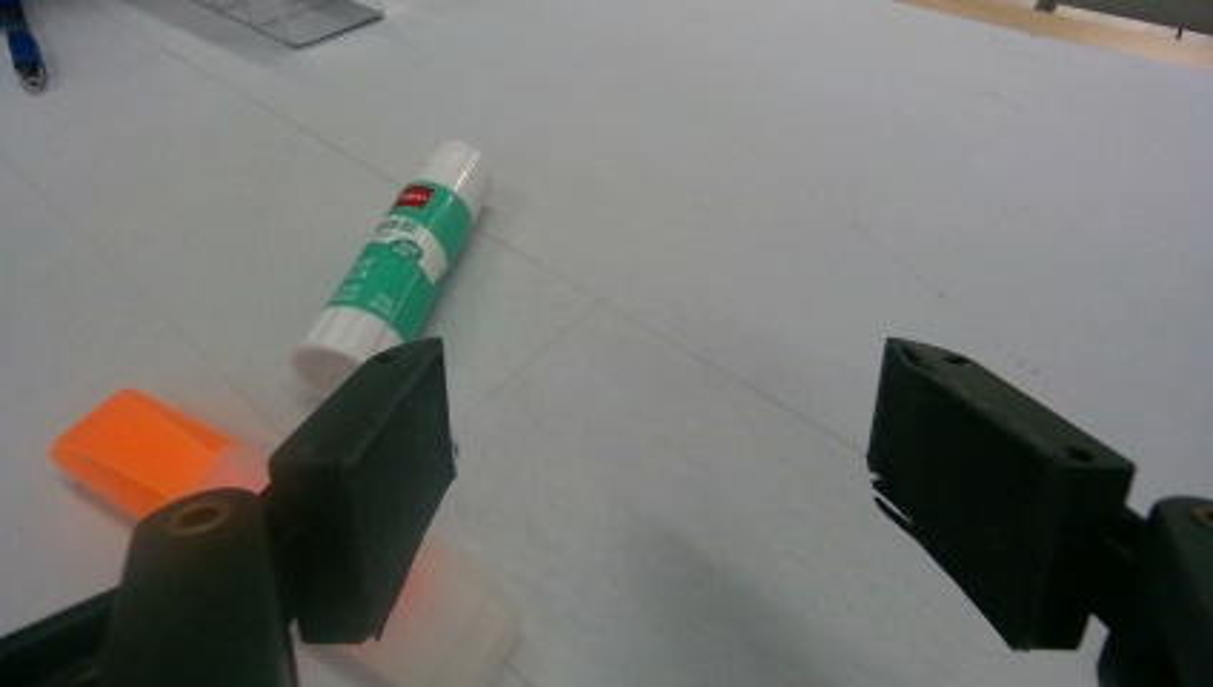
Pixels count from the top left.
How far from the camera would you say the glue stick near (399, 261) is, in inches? 6.8 inches
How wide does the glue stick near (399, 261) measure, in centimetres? 2.3 centimetres
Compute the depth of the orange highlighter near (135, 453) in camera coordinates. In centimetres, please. 14.4 centimetres
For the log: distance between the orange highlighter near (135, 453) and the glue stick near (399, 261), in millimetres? 77 millimetres
